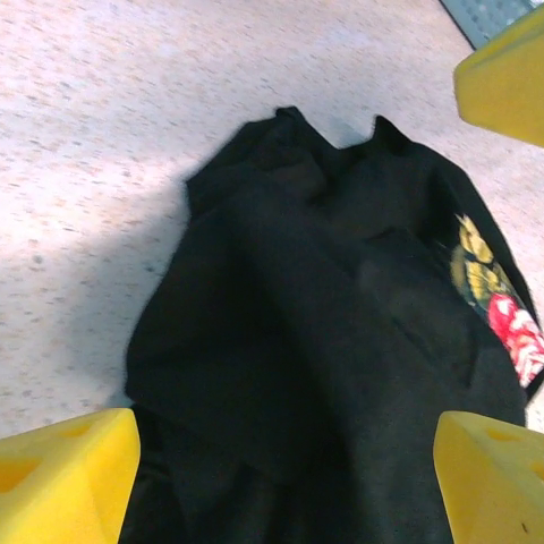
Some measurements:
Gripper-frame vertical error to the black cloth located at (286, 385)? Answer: Move 5.7 centimeters down.
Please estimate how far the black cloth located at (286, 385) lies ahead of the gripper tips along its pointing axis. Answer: Still 7.9 centimeters.
